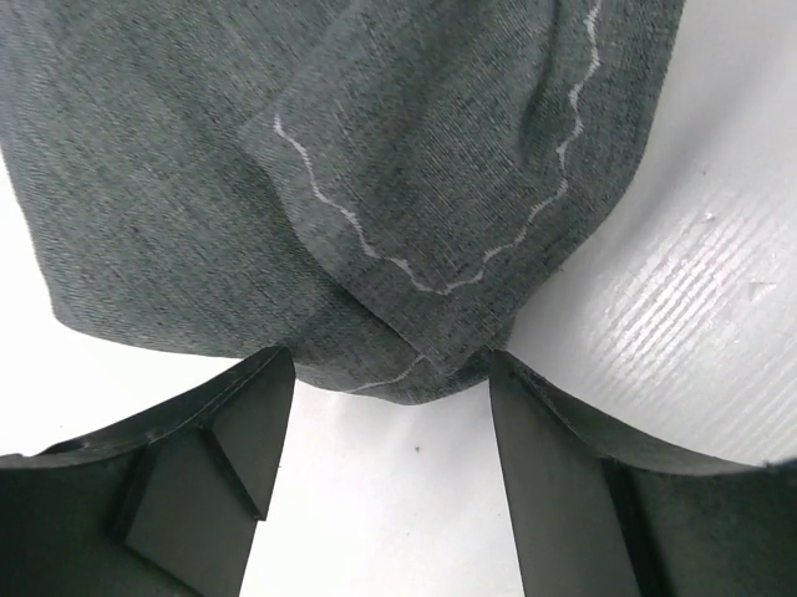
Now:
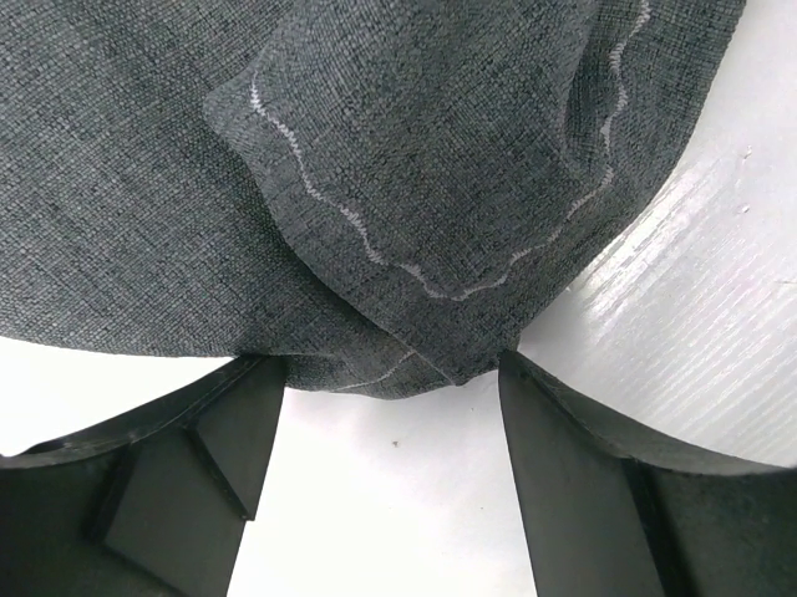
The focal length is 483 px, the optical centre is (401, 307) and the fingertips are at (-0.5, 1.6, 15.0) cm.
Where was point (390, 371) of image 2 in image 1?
[404, 373]
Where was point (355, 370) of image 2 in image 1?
[371, 367]
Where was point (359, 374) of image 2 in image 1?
[375, 372]
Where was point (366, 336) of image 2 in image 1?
[379, 336]
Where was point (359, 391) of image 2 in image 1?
[378, 392]
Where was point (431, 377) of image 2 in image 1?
[441, 383]
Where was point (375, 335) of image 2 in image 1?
[387, 336]
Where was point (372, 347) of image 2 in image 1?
[385, 346]
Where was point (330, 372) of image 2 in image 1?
[349, 369]
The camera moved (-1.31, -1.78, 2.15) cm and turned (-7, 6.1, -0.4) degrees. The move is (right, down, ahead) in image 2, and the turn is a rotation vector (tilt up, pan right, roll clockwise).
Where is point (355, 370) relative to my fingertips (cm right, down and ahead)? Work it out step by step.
In image 1: (371, 367)
Lens distortion: small
With the camera's turn undone = (371, 367) rotated by (7, -6.1, 0.4) degrees = (319, 308)
Parallax in y = 308 - 370 = -62 px
Pixels from centre = 308 - 307 = 1 px
Depth = (focal length * move down - pixels from centre * move ahead) / parallax = (483 * (-1.78) - 1 * 2.15) / (-62) = (-859.74 - 2.15) / (-62) = -861.89 / (-62) = 13.9 cm
Right of the camera = (x - centre x) * depth / focal length = (355 - 401) * 13.9 / 483 = -1.3 cm
Down from the camera = (y - centre y) * depth / focal length = (370 - 307) * 13.9 / 483 = 1.8 cm
From the fingertips = (right, down, depth) - fingertips = (-1.3, 1.8, 13.9) - (-0.5, 1.6, 15.0) = (-0.8, 0.2, -1.1) cm
Would closing now pinch that exact spot? yes
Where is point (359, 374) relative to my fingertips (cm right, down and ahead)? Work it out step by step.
In image 1: (375, 372)
Lens distortion: small
With the camera's turn undone = (375, 372) rotated by (7, -6.1, 0.4) degrees = (323, 313)
Parallax in y = 313 - 374 = -61 px
Pixels from centre = 313 - 307 = 6 px
Depth = (focal length * move down - pixels from centre * move ahead) / parallax = (483 * (-1.78) - 6 * 2.15) / (-61) = (-859.74 - 12.9) / (-61) = -872.64 / (-61) = 14.3 cm
Right of the camera = (x - centre x) * depth / focal length = (359 - 401) * 14.3 / 483 = -1.2 cm
Down from the camera = (y - centre y) * depth / focal length = (374 - 307) * 14.3 / 483 = 2.0 cm
From the fingertips = (right, down, depth) - fingertips = (-1.2, 2.0, 14.3) - (-0.5, 1.6, 15.0) = (-0.7, 0.4, -0.7) cm
Would closing now pinch that exact spot? yes
